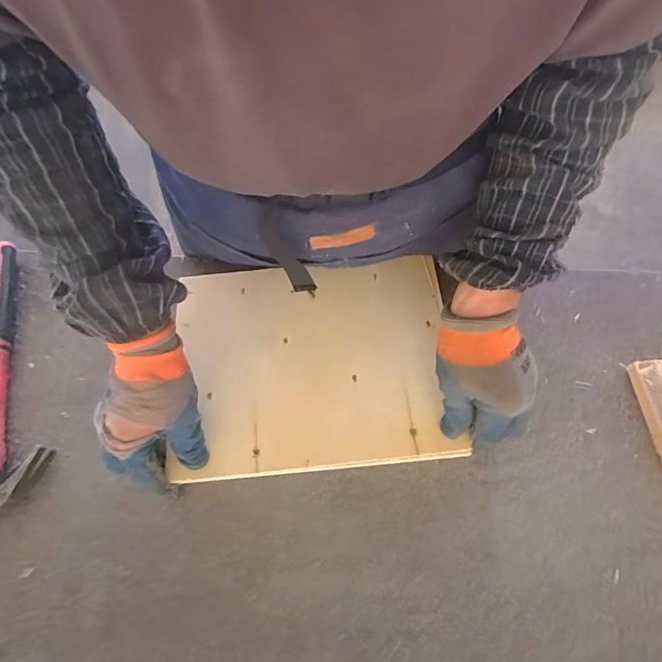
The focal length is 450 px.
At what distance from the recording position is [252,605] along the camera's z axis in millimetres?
434

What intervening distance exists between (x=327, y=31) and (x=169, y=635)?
0.497m

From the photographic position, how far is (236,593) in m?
0.439

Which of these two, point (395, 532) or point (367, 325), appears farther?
point (367, 325)

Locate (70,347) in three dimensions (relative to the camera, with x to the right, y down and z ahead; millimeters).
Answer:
(-304, 17, 541)

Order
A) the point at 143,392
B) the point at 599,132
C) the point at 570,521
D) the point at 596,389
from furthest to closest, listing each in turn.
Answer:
the point at 596,389
the point at 570,521
the point at 143,392
the point at 599,132

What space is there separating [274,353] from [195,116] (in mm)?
276

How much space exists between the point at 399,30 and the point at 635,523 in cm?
46.8

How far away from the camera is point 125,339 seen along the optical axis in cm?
37.8

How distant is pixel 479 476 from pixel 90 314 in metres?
0.384

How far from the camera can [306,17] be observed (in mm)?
200

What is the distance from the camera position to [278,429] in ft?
1.530

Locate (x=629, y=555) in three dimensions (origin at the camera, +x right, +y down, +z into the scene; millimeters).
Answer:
(276, 206, 417)

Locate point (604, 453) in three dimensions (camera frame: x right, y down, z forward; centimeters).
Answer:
(27.7, 12.2, 45.2)

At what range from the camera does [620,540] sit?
0.421m

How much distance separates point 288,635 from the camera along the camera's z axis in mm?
424

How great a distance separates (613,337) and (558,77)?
1.012ft

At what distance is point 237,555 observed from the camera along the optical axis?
1.477 feet

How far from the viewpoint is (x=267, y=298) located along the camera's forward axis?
52.2 centimetres

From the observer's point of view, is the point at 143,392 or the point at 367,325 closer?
the point at 143,392

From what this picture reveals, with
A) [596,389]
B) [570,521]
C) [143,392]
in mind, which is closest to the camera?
[143,392]

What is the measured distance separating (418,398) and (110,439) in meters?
0.287

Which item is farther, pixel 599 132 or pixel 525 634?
pixel 525 634
